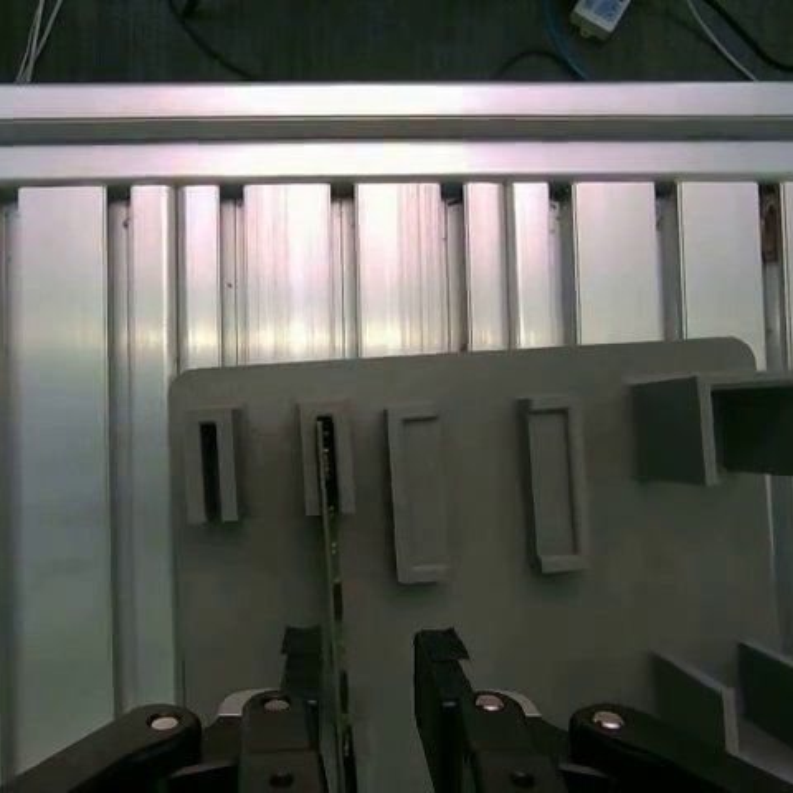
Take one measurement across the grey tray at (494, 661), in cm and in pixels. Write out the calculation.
Physical size ≈ 20.8 cm
Opposite edges: (176, 587), (770, 553)
Size in pixels = √((770 - 176)² + (587 - 553)²) = 595 px
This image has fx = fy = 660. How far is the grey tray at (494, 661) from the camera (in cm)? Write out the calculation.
Distance from the camera = focal length × physical size / size in pixels = 660 × 20.8 / 595 = 23.1 cm
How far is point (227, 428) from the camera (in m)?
0.203
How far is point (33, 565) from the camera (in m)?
0.227
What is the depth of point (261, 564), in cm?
22.2
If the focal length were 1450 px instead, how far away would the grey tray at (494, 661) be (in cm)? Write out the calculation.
Distance from the camera = focal length × physical size / size in pixels = 1450 × 20.8 / 595 = 50.7 cm
